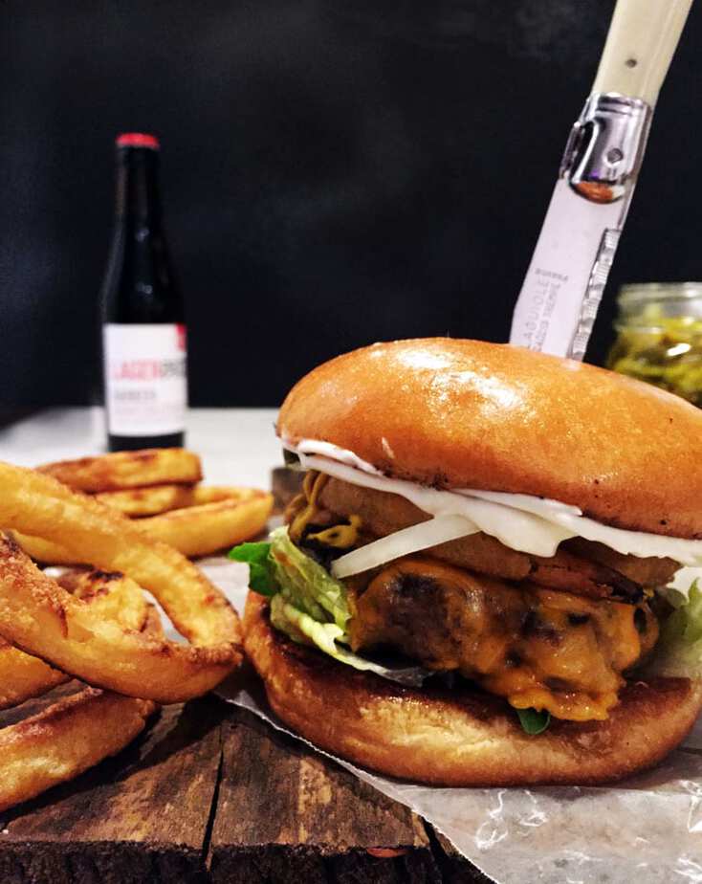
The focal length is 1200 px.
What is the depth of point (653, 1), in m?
0.33
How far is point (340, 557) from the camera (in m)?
0.32
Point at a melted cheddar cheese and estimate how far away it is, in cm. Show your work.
Pixel: (505, 636)
Edge pixels: (353, 599), (631, 665)
Size in pixels = √((631 − 353)² + (665 − 599)²) = 286 px
True size ≈ 7.0 cm
Distance from the camera = focal length × true size ÷ size in pixels = 1200 × 7.0 ÷ 286 = 29.4 cm
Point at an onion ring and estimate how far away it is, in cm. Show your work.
Pixel: (181, 528)
Edge pixels: (28, 553), (269, 513)
Size in pixels = √((269 − 28)² + (553 − 513)²) = 244 px
True size ≈ 8.5 cm
Distance from the camera = focal length × true size ÷ size in pixels = 1200 × 8.5 ÷ 244 = 41.8 cm
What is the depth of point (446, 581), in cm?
29.6
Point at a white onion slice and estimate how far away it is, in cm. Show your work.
Pixel: (405, 542)
Edge pixels: (332, 569), (473, 521)
Size in pixels = √((473 − 332)² + (569 − 521)²) = 149 px
True size ≈ 3.7 cm
Distance from the camera = focal length × true size ÷ size in pixels = 1200 × 3.7 ÷ 149 = 29.8 cm
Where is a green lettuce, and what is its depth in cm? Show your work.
Pixel: (309, 603)
Edge pixels: (242, 543), (420, 683)
Size in pixels = √((420 − 242)² + (683 − 543)²) = 226 px
True size ≈ 6.0 cm
Distance from the camera = focal length × true size ÷ size in pixels = 1200 × 6.0 ÷ 226 = 31.9 cm
